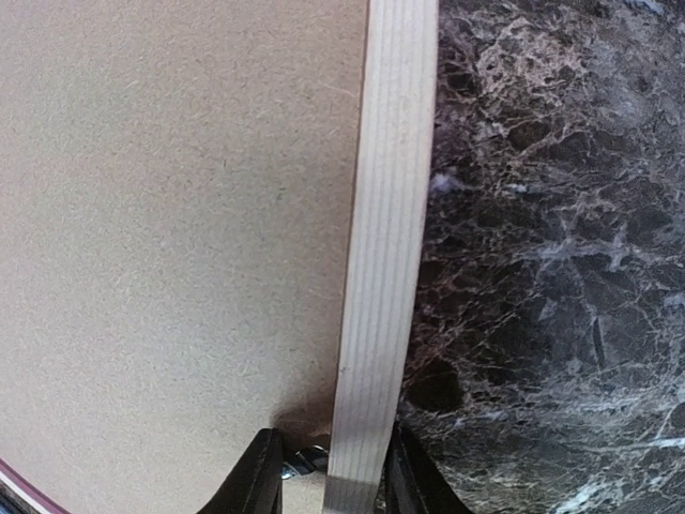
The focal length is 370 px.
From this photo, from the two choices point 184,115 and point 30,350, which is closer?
point 184,115

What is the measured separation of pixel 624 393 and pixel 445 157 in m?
0.091

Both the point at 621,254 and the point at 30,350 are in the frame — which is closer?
the point at 621,254

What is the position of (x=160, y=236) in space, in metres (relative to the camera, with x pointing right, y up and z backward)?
(-0.048, 0.006, -0.095)

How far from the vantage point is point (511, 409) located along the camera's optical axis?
91 millimetres

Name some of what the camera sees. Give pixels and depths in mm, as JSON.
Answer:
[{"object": "board", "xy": [183, 214], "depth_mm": 93}]

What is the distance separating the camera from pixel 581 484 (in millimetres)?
90

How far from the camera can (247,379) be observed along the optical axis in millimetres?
97

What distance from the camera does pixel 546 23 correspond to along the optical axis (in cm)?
7.1

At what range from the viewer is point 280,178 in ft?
0.285

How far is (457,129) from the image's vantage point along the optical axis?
0.269ft

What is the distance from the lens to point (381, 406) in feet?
0.268

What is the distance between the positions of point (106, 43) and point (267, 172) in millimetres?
75

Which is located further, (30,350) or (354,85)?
(30,350)

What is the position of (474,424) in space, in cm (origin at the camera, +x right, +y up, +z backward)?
(4.2, -4.9, -9.4)

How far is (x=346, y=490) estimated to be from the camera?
0.088 meters

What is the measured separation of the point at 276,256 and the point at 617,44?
0.110 metres

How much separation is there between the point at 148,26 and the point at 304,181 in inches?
2.82
